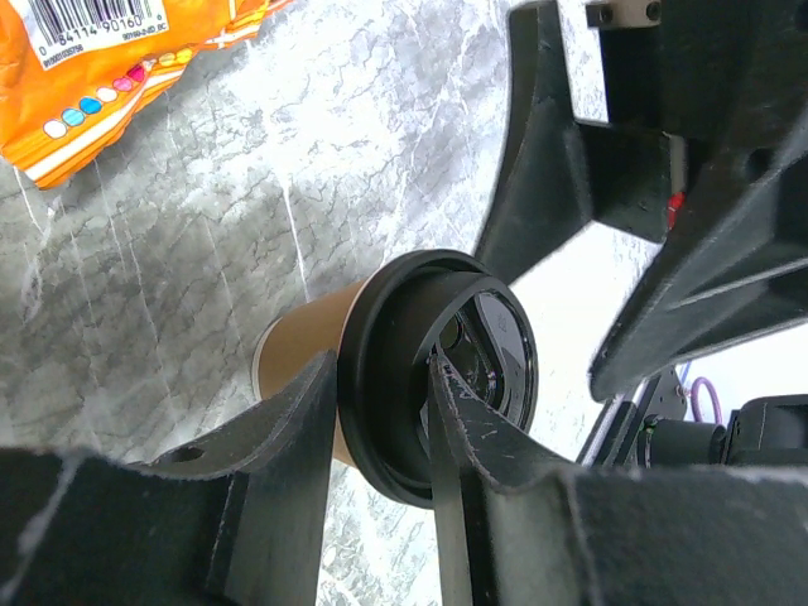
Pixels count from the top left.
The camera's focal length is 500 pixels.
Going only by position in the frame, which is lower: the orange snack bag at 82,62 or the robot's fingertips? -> the robot's fingertips
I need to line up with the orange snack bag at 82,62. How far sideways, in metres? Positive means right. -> -0.090
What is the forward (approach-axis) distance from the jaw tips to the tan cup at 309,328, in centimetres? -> 2.7
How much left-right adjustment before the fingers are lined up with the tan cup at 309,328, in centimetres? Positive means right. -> -2.8
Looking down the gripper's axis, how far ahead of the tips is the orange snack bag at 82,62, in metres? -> 0.066
